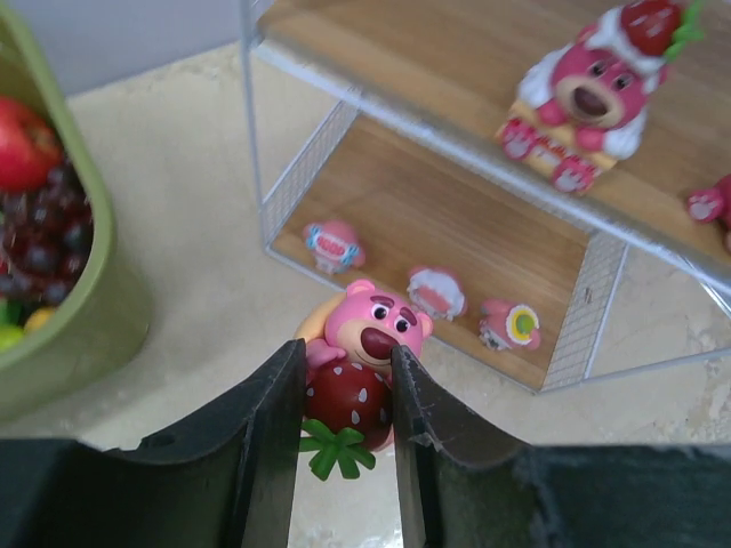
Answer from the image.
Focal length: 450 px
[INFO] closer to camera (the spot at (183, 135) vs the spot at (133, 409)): The spot at (133, 409).
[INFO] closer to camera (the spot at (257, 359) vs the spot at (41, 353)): The spot at (41, 353).
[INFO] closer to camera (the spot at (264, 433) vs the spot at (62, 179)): The spot at (264, 433).
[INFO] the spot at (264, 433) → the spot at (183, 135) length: 46 cm.
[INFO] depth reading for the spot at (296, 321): 41 cm.
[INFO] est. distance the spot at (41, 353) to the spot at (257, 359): 19 cm.
